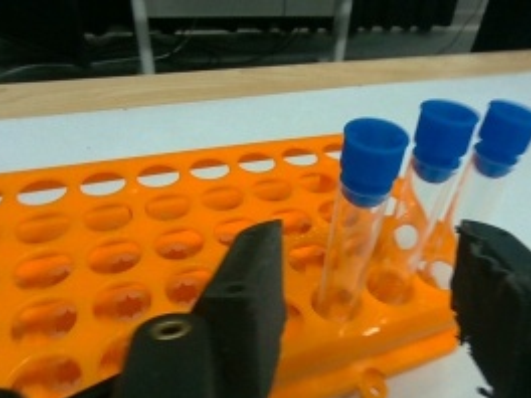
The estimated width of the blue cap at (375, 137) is 0.6 inches.
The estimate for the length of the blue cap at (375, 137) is 0.9 inches.
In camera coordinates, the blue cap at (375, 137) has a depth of 4.3 inches.
